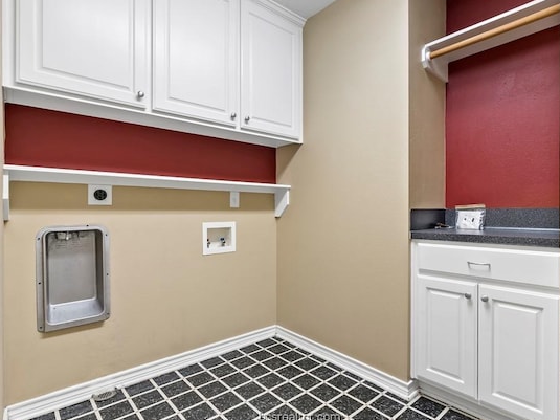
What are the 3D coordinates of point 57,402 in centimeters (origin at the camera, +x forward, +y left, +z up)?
(174, 111, -97)

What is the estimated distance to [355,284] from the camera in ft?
6.68

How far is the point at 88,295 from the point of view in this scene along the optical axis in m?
1.91

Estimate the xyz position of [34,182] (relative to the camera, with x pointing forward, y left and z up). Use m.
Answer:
(1.69, 1.20, 0.13)

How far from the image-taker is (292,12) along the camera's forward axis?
227 centimetres

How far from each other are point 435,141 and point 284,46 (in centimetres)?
121

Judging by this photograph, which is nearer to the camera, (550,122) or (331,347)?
(550,122)

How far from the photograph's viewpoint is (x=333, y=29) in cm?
214

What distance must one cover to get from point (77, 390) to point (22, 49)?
163 centimetres

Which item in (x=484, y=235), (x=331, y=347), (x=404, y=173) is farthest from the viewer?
(x=331, y=347)

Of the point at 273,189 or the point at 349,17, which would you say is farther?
the point at 273,189

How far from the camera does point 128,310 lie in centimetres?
196

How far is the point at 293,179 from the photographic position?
98.4 inches

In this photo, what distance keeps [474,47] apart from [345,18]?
0.79m

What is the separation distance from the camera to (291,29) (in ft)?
7.60

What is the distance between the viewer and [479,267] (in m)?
1.50

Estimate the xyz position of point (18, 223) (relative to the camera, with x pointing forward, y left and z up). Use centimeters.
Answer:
(165, 124, -6)

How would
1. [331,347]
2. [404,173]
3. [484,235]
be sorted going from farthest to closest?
1. [331,347]
2. [404,173]
3. [484,235]

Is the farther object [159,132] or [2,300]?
[159,132]

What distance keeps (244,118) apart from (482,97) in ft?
4.75

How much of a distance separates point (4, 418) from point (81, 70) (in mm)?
1603

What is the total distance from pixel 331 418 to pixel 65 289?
153 centimetres

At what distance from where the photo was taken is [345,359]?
2075mm
